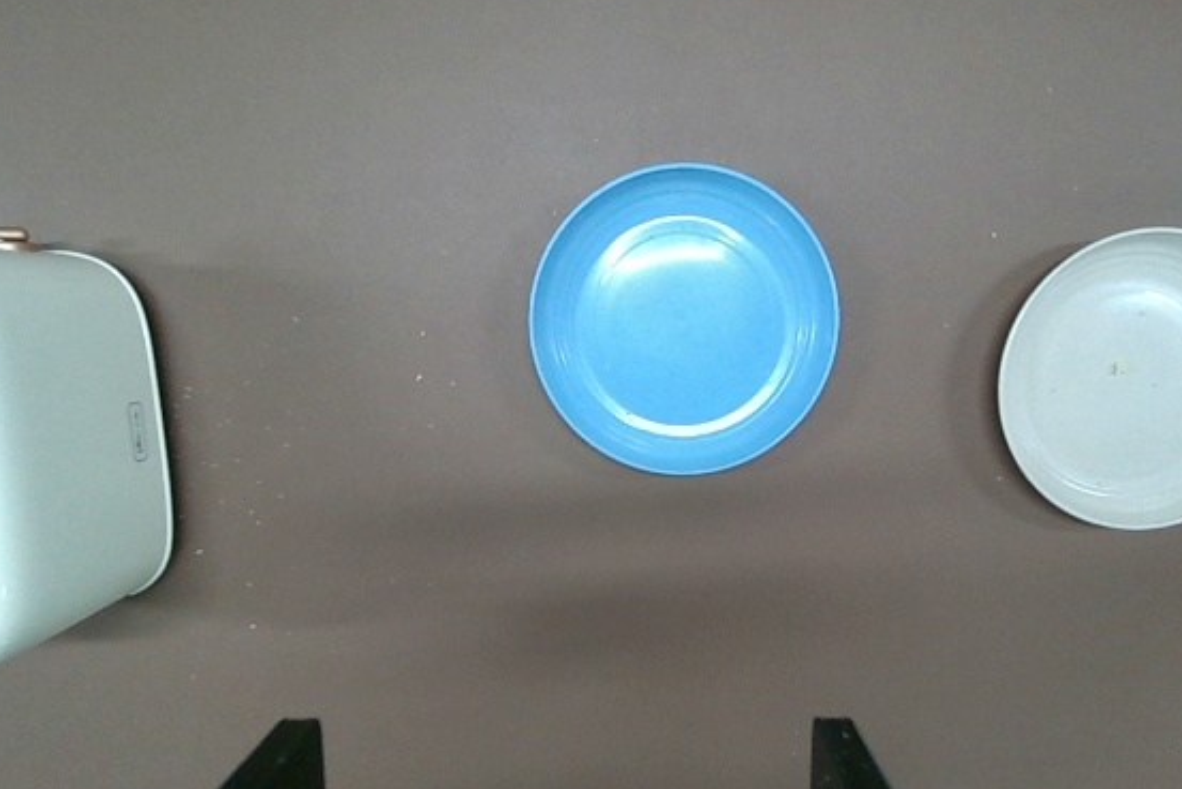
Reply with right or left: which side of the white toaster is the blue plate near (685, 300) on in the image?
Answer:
Right
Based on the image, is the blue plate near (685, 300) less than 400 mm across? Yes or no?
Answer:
Yes
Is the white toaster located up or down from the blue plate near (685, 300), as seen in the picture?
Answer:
Down
